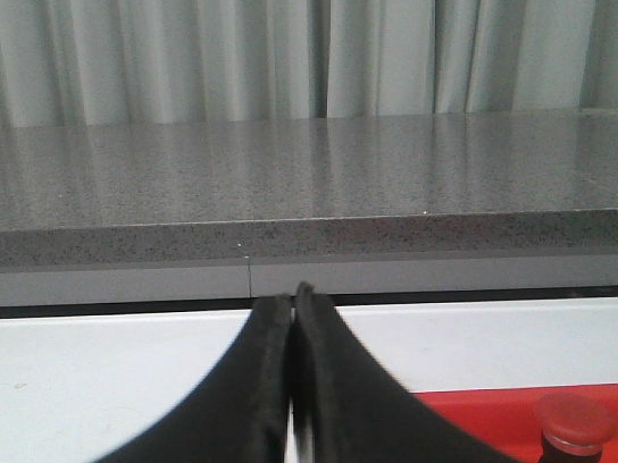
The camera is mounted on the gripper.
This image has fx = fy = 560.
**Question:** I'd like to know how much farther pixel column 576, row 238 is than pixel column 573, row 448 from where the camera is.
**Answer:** Subtracting the depth of pixel column 573, row 448 from that of pixel column 576, row 238 gives 0.27 m.

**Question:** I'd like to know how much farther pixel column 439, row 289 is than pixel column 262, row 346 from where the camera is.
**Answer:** Subtracting the depth of pixel column 262, row 346 from that of pixel column 439, row 289 gives 0.50 m.

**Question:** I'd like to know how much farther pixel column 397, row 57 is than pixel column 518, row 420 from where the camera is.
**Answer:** Subtracting the depth of pixel column 518, row 420 from that of pixel column 397, row 57 gives 0.63 m.

